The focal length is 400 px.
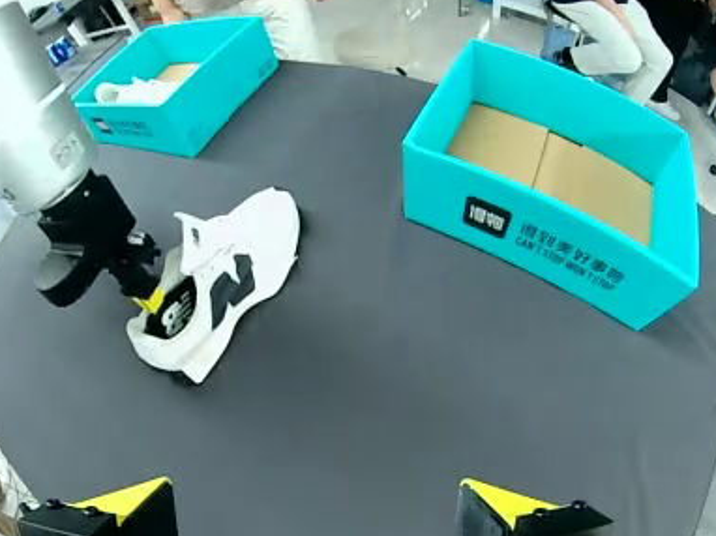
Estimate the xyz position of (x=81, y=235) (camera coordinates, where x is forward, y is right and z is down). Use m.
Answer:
(0.287, -0.240, -0.040)

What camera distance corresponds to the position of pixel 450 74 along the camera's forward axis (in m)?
0.50

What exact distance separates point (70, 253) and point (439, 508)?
45.7 centimetres

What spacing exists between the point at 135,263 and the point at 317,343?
23.4cm

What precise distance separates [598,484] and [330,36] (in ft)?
8.60

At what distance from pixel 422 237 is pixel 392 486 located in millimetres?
318

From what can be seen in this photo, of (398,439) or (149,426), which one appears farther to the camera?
(149,426)

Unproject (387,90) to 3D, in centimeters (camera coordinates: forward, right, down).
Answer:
(69.2, 6.0, -33.7)

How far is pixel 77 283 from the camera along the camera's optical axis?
0.28 meters

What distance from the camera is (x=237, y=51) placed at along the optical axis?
648mm

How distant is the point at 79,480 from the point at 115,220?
40.4cm

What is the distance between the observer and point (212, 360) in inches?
17.62

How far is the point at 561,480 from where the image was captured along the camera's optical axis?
36.3cm

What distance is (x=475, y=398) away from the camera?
1.386ft

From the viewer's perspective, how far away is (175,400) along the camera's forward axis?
1.494ft

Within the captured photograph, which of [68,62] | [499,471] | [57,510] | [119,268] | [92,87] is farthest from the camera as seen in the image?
[68,62]

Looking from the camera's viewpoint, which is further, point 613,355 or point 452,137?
point 452,137

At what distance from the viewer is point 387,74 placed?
2.365ft

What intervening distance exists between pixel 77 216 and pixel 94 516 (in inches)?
12.11

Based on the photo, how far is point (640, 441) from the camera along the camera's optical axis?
36.9 centimetres

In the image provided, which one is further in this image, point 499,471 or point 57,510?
point 499,471

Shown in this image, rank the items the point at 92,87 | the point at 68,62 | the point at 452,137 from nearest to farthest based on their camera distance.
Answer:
the point at 452,137
the point at 92,87
the point at 68,62

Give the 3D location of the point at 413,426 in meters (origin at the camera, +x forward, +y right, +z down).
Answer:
(0.414, 0.065, 0.175)
